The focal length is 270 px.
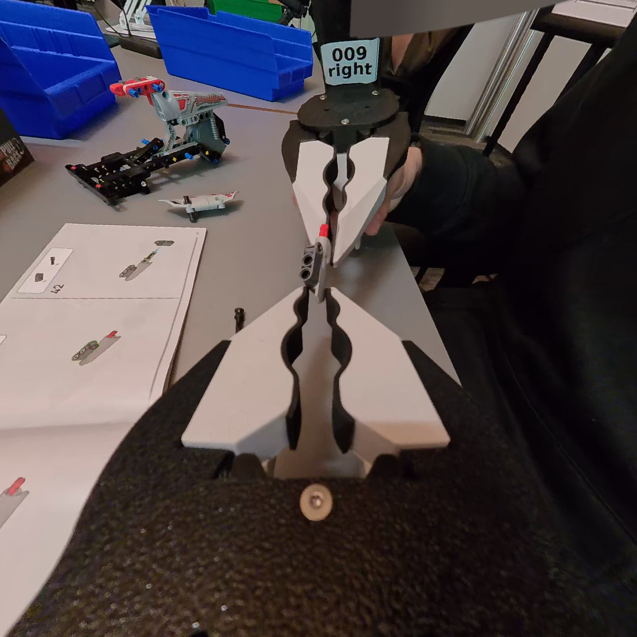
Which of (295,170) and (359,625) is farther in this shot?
(295,170)

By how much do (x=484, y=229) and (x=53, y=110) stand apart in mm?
525

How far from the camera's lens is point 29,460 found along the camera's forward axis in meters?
0.123

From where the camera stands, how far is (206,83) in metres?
0.600

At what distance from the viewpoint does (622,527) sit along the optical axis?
14.6 centimetres

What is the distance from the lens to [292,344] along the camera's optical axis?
10.1 cm

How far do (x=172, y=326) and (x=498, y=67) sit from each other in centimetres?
399.0

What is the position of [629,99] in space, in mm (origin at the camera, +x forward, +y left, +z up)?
(168, -196, 138)

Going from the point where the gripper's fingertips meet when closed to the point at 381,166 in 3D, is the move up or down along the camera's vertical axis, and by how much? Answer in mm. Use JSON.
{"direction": "up", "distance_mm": 82}

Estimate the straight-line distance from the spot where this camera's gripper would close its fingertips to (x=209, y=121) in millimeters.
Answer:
314

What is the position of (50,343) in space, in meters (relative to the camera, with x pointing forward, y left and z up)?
(0.177, 0.177, -0.017)

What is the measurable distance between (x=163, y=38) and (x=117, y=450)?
83.9 centimetres

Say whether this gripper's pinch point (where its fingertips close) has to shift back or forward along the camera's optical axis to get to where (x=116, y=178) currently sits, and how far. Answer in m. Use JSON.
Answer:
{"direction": "forward", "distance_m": 0.127}

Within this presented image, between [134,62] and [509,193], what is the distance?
2.889ft

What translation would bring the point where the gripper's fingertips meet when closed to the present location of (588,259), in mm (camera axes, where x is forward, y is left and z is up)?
(24, -178, 24)

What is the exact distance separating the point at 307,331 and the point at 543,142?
0.279 meters

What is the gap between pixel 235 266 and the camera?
0.816 feet

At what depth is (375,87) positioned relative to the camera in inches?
8.12

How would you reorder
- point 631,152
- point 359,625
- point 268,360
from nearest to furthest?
point 359,625, point 268,360, point 631,152

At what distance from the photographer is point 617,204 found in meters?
0.166

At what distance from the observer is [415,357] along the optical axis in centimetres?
8.9

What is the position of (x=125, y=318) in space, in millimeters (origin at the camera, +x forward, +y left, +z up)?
(198, 143, 0)

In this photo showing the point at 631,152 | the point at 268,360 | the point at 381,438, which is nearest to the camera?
the point at 381,438

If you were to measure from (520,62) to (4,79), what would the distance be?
3.815 meters

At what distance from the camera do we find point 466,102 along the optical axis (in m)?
3.023

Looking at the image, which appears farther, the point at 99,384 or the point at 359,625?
the point at 99,384

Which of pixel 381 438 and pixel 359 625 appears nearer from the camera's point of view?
pixel 359 625
